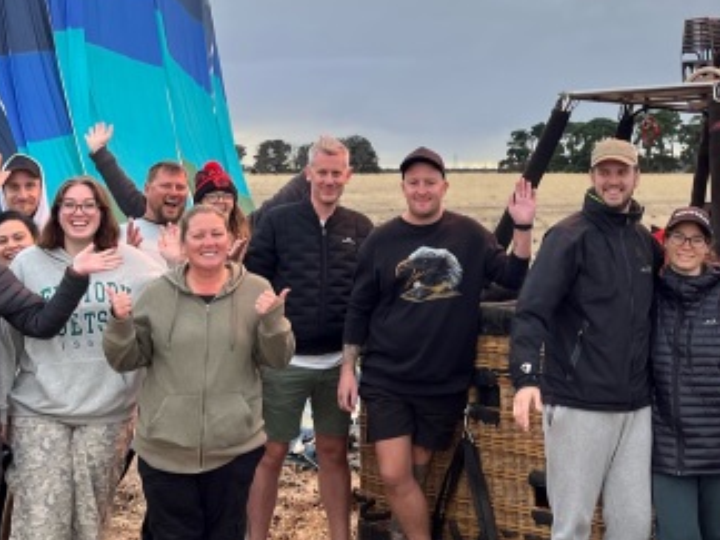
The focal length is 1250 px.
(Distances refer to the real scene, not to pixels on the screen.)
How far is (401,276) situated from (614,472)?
1169 mm

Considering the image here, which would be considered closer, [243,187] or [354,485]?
[354,485]

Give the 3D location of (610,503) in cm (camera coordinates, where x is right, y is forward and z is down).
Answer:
(94, 472, 87)

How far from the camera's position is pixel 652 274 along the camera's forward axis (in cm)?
472

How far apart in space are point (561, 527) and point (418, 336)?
0.95m

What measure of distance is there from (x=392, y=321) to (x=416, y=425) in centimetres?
47

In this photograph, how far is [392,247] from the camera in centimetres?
521

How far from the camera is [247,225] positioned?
6.21m

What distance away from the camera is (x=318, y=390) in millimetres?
5731

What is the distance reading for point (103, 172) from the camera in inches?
292

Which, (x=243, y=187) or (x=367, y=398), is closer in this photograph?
(x=367, y=398)

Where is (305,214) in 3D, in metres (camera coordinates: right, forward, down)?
(-0.23, 5.70, -0.25)

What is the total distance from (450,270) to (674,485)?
125 centimetres

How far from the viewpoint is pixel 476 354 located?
210 inches

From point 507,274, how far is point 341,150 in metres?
0.98

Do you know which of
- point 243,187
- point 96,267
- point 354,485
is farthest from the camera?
point 243,187

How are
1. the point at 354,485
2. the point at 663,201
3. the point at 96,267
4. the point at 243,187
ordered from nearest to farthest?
the point at 96,267, the point at 354,485, the point at 243,187, the point at 663,201

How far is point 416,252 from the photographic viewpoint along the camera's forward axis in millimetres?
5164

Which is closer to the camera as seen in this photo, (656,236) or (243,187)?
(656,236)

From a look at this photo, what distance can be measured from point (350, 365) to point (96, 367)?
100cm

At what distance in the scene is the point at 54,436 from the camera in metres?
5.13

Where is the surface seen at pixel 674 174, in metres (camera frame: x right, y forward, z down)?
(12.50, 48.65, -3.75)

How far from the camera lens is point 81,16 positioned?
36.4 feet
